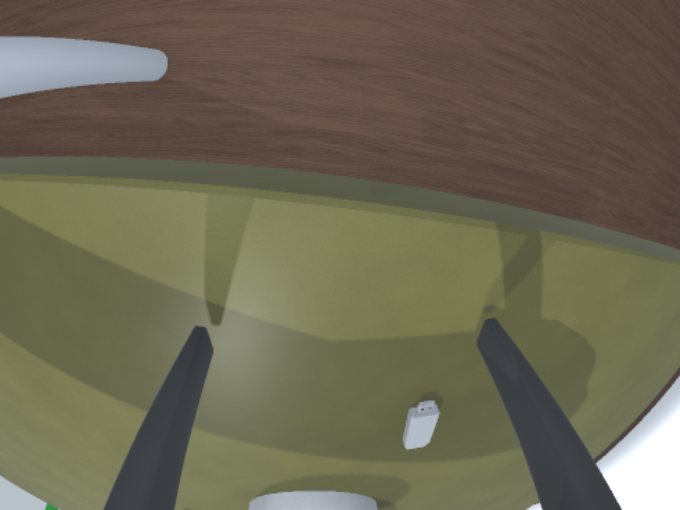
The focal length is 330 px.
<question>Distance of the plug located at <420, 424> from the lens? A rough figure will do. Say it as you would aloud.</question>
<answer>Fourteen centimetres</answer>
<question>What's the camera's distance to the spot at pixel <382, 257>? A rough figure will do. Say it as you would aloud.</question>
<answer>Ten centimetres</answer>
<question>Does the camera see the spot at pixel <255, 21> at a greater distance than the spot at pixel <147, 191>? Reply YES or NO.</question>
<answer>YES</answer>
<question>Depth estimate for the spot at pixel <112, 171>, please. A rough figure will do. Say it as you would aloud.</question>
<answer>Nine centimetres</answer>
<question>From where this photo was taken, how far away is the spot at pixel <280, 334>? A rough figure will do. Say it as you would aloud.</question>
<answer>Eleven centimetres</answer>
